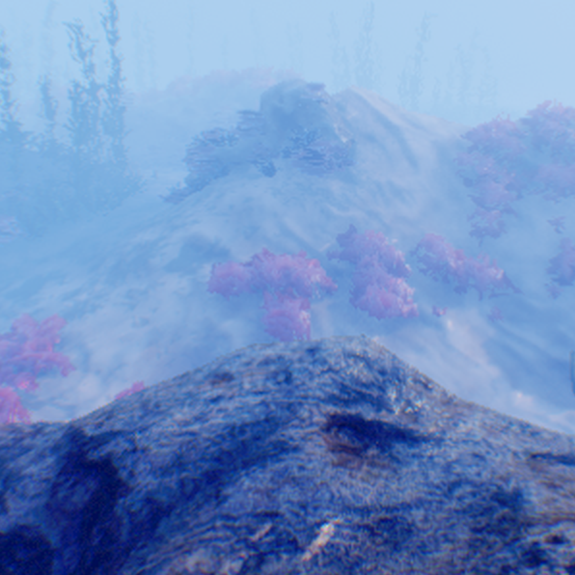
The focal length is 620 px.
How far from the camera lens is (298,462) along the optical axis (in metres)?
4.61

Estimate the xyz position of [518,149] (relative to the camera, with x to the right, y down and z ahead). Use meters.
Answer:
(6.98, -4.17, 17.51)

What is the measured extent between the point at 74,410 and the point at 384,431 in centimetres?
791

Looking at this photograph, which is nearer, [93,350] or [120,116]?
[93,350]

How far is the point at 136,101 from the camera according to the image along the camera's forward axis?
106 ft

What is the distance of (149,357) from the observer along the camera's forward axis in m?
13.1

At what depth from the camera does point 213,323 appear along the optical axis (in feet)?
44.4

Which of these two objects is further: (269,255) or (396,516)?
(269,255)

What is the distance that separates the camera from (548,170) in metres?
16.5

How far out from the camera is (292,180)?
17.2 m

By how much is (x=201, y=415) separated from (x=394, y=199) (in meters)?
12.7

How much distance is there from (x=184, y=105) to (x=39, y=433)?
92.8 ft

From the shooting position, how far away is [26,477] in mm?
5043

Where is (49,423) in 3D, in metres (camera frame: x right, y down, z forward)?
(-2.06, 1.13, 6.10)

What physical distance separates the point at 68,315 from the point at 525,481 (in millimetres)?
13182

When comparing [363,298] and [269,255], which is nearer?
[363,298]

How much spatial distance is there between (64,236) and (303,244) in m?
9.02

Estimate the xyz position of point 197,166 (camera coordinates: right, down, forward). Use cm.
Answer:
(-265, -377, 1887)

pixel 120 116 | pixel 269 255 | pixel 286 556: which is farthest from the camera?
pixel 120 116

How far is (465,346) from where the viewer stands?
13708mm

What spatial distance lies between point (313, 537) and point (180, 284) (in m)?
11.2

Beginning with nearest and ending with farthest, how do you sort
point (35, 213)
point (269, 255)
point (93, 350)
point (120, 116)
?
point (93, 350), point (269, 255), point (35, 213), point (120, 116)

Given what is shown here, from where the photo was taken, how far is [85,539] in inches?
186
